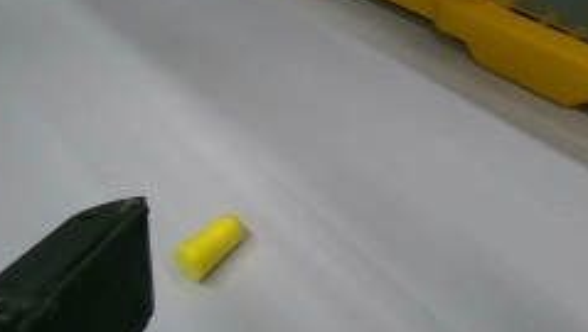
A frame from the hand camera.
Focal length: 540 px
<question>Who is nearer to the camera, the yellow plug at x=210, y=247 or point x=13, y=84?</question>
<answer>The yellow plug at x=210, y=247.</answer>
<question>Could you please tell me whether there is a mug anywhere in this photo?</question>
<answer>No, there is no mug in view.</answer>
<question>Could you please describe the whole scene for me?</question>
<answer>A small, bright yellow foam earplug lies on a plain white surface, with a dark gripper finger just to its left. In the upper right corner, part of a larger yellow and grey object is visible. The rest of the surface is mostly empty, with soft shadows across it.</answer>
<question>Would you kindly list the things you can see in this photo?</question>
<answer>I can see a small yellow foam earplug, a dark gripper finger, a white surface, and part of a larger yellow and grey object.</answer>
